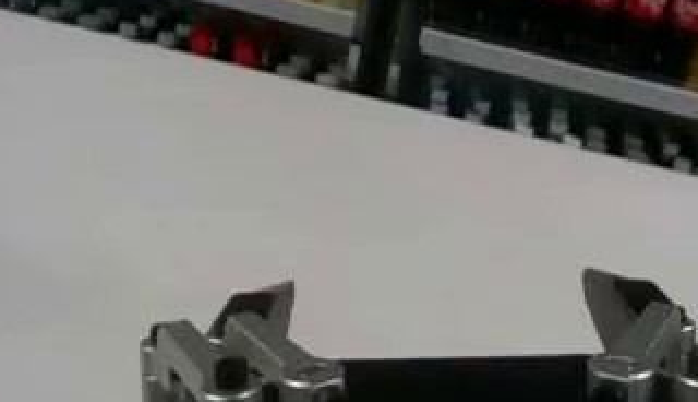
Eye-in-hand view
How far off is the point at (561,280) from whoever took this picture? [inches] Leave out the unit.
17.9
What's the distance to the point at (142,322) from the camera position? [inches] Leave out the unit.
14.5
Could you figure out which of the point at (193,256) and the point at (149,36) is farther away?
point at (149,36)
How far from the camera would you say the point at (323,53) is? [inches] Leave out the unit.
53.6
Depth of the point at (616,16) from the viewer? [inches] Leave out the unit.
41.9
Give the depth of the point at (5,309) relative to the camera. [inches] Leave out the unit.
14.3
